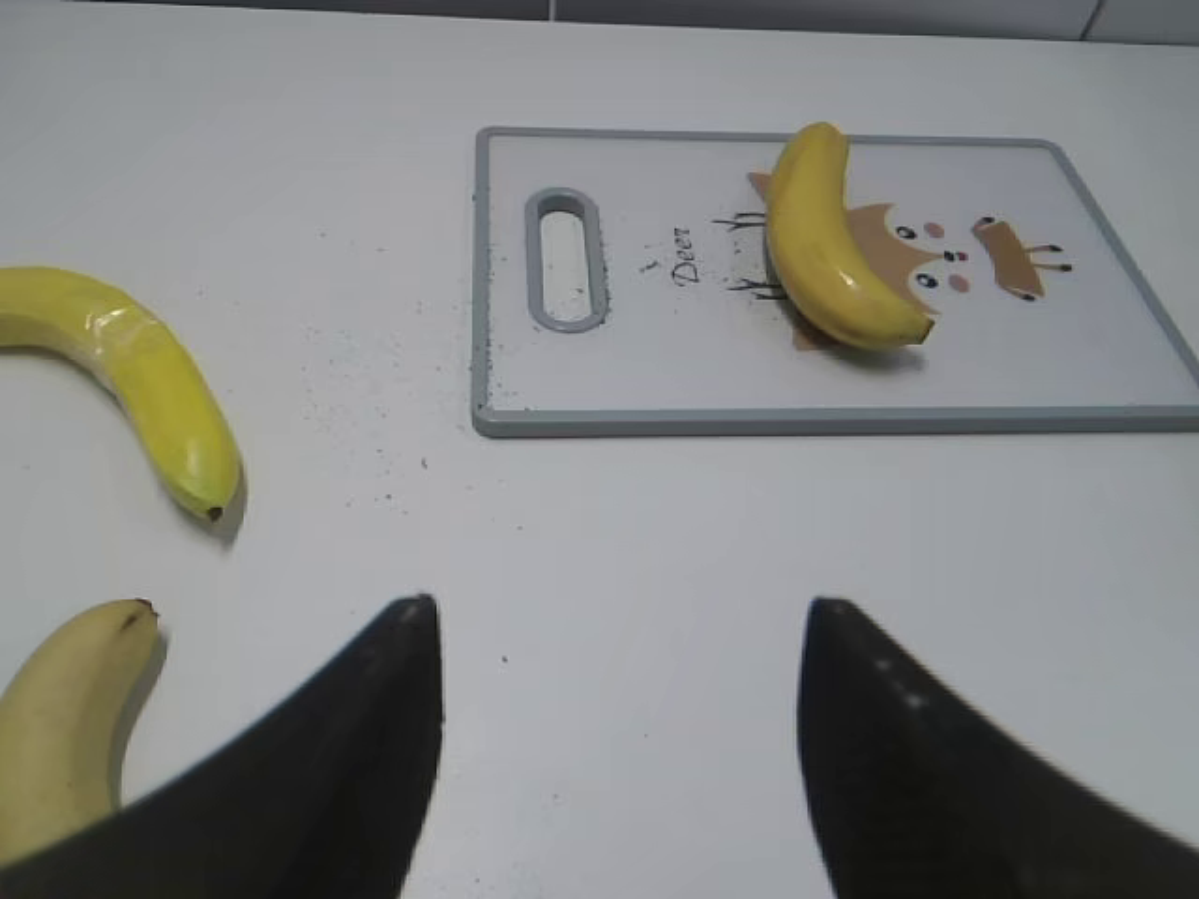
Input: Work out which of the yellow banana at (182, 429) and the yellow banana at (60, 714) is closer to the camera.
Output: When the yellow banana at (182, 429) and the yellow banana at (60, 714) are compared by distance to the camera, the closer is the yellow banana at (60, 714).
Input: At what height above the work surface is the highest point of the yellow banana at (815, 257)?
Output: Measured up from the work surface, the highest point of the yellow banana at (815, 257) is at 1.7 in.
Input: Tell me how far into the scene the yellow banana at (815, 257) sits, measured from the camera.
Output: The distance between the lens and the yellow banana at (815, 257) is 17.1 in.
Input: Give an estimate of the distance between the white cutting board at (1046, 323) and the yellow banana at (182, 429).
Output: Straight-line distance, the white cutting board at (1046, 323) to the yellow banana at (182, 429): 15.9 in.
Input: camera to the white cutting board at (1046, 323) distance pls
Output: From the lens, the white cutting board at (1046, 323) is about 18.4 in away.
